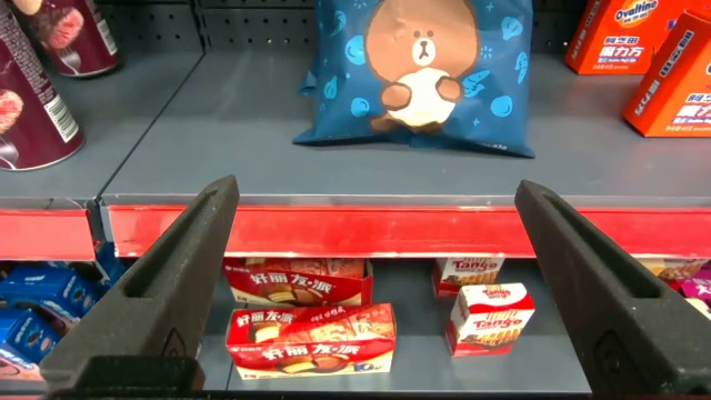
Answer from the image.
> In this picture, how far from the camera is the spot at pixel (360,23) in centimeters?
27 cm.
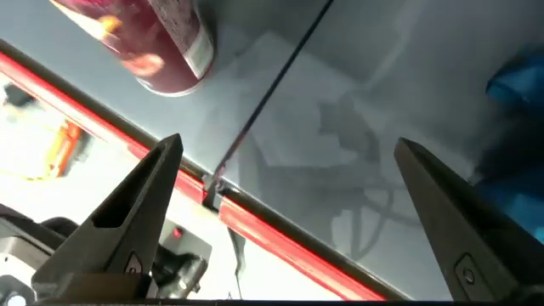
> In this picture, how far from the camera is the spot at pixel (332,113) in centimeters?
22 cm.
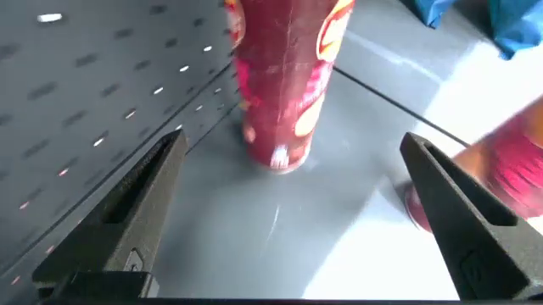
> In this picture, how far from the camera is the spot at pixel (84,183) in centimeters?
19 cm.
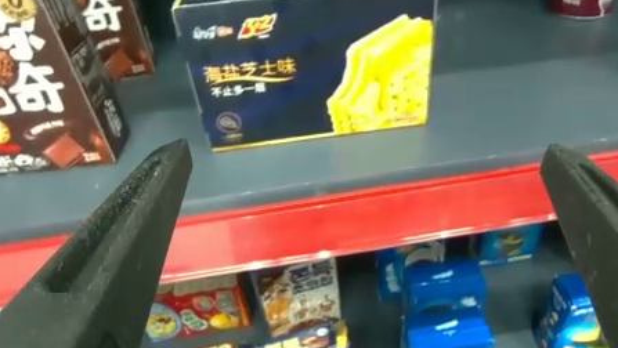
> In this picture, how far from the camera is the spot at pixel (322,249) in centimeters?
30 cm.
